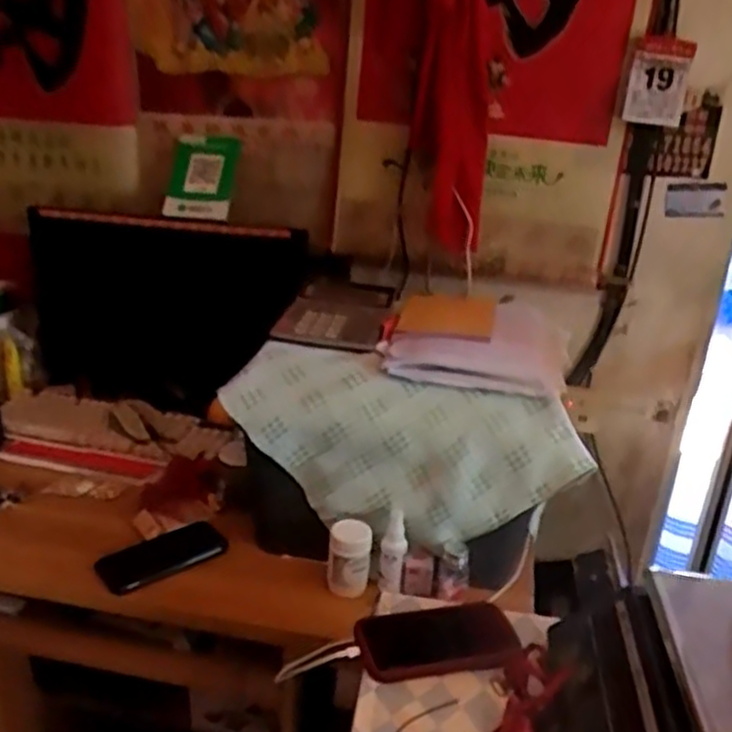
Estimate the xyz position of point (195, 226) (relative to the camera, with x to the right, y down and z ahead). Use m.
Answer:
(-0.323, -0.265, 1.425)

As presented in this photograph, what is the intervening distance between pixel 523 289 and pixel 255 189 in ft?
1.668

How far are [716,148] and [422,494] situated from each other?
2.394 feet

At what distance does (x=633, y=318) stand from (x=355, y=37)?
26.24 inches

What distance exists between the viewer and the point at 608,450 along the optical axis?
138.7cm

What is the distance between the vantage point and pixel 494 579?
3.261ft

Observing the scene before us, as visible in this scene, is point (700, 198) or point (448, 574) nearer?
point (448, 574)

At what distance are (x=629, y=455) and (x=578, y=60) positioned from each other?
2.293 feet

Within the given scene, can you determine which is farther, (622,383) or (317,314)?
(622,383)

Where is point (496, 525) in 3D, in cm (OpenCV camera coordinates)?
(16.4, 20.0, 94.2)

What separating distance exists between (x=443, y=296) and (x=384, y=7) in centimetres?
45.2

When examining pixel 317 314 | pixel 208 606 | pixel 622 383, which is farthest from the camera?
pixel 622 383

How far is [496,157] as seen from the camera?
1.243 m

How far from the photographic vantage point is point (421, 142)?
4.013ft

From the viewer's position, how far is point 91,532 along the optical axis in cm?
110.5

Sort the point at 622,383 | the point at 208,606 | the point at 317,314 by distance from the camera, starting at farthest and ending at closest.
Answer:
the point at 622,383
the point at 317,314
the point at 208,606

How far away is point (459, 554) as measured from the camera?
967mm

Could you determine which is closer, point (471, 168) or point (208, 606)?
point (208, 606)

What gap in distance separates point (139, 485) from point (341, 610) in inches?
17.40

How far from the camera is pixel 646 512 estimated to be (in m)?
1.457

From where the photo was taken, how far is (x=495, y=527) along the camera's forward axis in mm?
946

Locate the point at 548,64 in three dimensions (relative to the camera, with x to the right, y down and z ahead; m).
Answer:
(0.283, -0.467, 1.165)

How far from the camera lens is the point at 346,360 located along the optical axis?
1.039 meters
